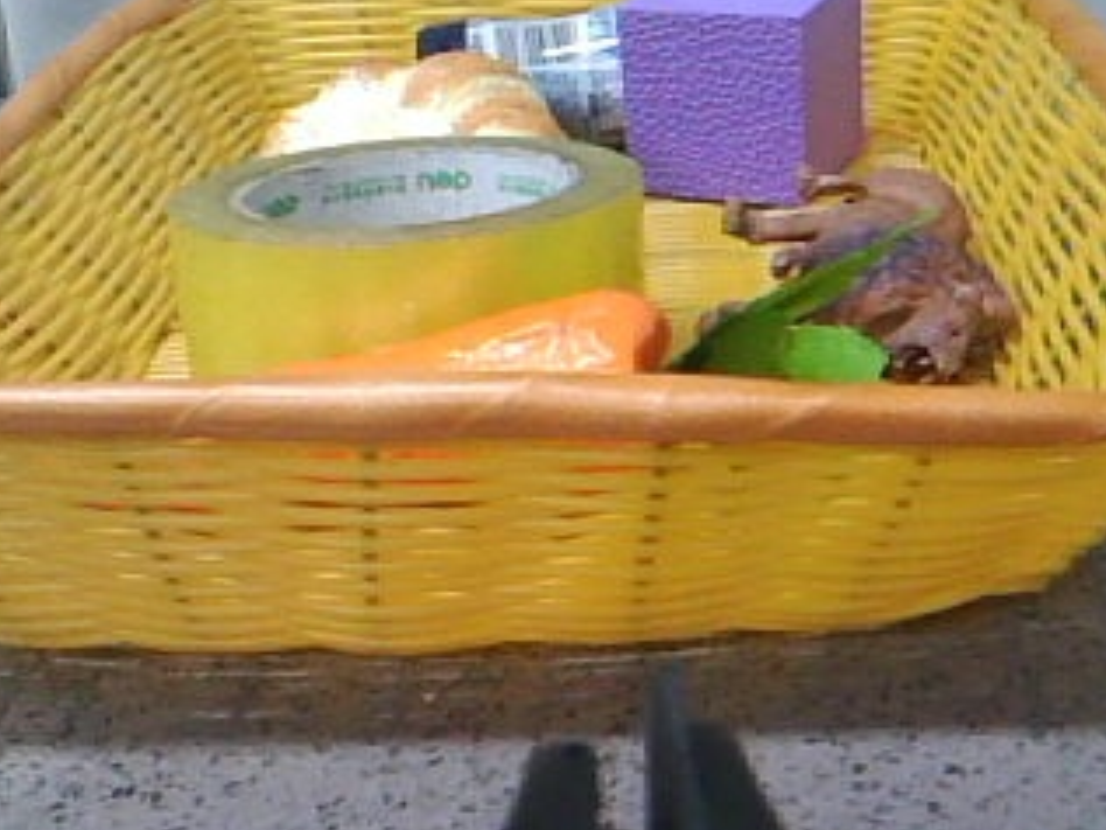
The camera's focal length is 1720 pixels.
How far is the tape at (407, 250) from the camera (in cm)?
38.3
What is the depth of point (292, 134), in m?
0.508
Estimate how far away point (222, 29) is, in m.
0.576
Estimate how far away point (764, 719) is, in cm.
29.7
